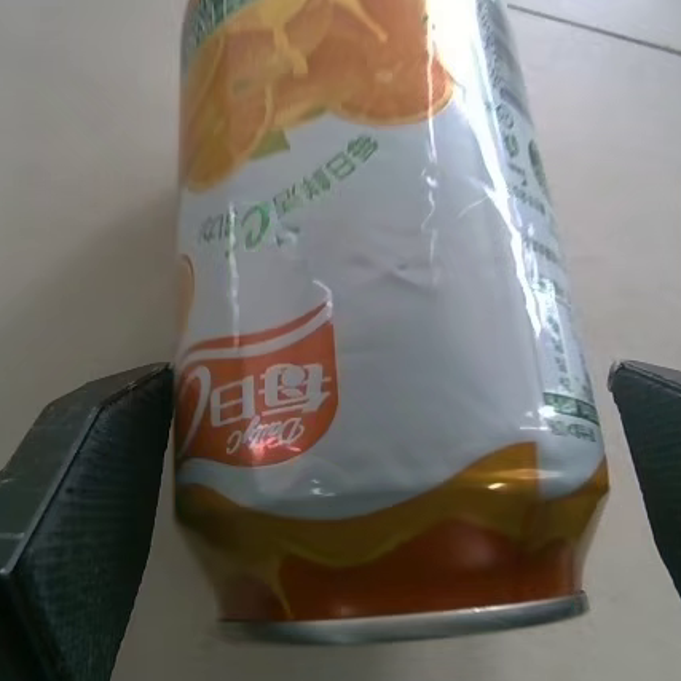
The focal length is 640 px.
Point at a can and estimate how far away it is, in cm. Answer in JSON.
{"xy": [393, 466], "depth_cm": 6.9}
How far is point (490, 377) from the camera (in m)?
0.073
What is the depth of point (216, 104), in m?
0.093
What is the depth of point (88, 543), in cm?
6.9
